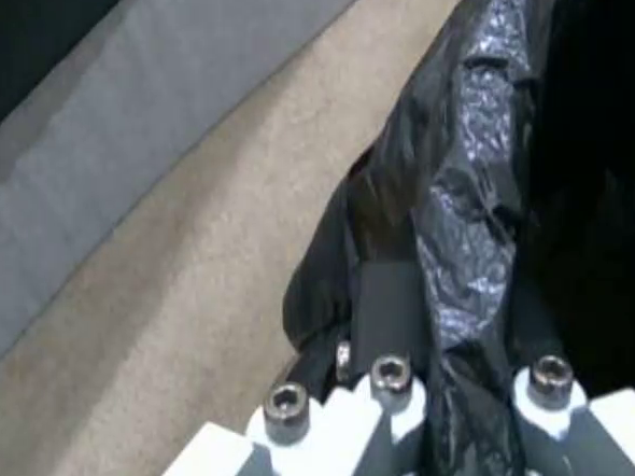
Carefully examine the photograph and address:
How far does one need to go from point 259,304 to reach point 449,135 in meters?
0.444

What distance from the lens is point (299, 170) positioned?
625mm

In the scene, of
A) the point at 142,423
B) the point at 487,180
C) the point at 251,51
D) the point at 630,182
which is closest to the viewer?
the point at 487,180

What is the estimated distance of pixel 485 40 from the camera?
12.4cm

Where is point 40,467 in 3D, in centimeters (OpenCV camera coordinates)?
(-23.9, 15.1, 48.9)

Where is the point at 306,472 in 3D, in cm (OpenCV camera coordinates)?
(-0.1, 2.6, 7.7)

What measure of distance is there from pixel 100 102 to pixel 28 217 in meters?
0.100

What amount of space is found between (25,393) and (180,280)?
0.511 ft

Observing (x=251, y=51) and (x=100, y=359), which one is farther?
(x=251, y=51)

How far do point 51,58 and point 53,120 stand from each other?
6.2cm

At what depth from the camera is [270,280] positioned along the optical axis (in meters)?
0.558

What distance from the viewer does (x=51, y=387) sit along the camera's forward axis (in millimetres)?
524

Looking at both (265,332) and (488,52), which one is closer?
(488,52)

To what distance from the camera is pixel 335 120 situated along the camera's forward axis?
2.158 feet

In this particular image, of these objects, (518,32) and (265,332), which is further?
(265,332)

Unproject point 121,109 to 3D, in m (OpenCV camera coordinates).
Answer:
(-0.191, -0.095, 0.549)

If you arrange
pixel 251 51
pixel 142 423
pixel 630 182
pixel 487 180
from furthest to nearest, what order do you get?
1. pixel 251 51
2. pixel 142 423
3. pixel 630 182
4. pixel 487 180

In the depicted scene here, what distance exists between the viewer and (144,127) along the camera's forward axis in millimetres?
581

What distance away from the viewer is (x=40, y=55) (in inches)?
16.92

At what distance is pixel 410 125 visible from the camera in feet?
0.444

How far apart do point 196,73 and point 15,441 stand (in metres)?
0.322

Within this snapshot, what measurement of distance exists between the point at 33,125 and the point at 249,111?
0.841 ft

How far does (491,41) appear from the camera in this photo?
124mm
